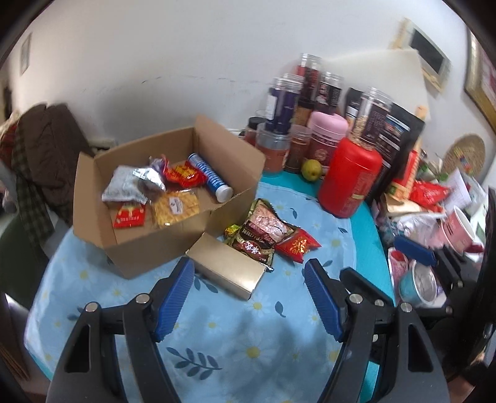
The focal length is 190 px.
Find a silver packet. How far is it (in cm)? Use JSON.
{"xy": [130, 183], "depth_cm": 28.4}
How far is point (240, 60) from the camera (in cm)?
43.0
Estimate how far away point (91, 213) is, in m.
0.185
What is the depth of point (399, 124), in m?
0.285
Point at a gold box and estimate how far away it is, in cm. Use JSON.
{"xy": [229, 270], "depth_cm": 22.8}
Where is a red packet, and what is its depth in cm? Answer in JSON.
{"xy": [298, 245], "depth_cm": 28.1}
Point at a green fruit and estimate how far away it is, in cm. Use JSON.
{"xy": [312, 169], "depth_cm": 42.8}
